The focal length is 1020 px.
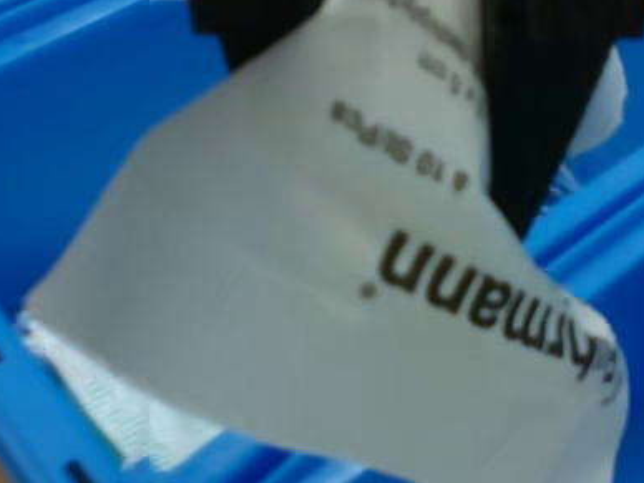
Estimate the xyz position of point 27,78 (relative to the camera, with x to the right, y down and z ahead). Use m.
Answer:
(-0.081, -0.045, 0.291)

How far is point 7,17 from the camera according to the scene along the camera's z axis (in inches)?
11.41

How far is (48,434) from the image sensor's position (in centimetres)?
25.5

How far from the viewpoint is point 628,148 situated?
335mm

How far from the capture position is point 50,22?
29.5cm

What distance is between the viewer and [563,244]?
23.1 centimetres

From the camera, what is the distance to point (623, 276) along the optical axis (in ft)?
0.768

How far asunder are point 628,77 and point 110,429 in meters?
0.196

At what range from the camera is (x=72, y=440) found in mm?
250

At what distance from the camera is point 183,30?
12.48 inches

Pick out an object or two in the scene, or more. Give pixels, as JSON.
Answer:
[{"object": "cotton packet", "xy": [362, 279]}]

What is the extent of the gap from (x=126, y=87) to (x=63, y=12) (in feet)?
0.096

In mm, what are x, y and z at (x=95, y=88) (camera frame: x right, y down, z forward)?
(-66, -45, 309)

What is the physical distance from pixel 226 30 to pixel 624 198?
16.6cm
